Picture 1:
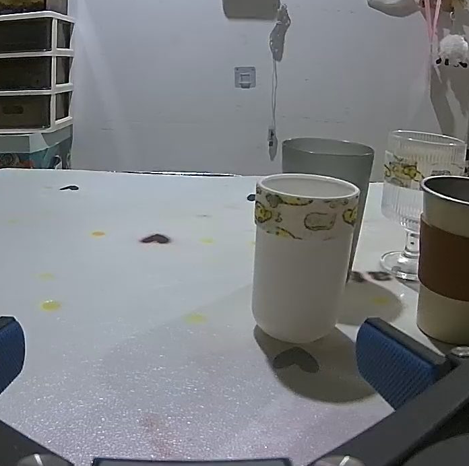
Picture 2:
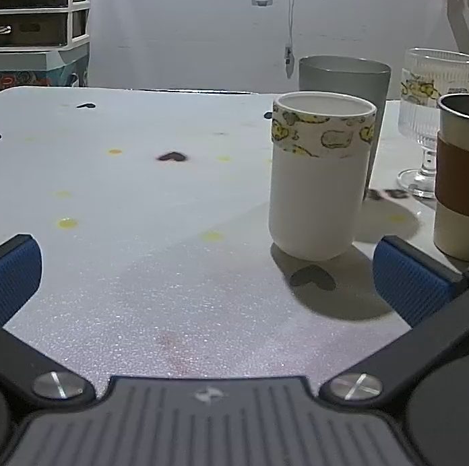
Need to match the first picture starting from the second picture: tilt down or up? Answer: up
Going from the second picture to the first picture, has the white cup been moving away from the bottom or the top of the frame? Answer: the top
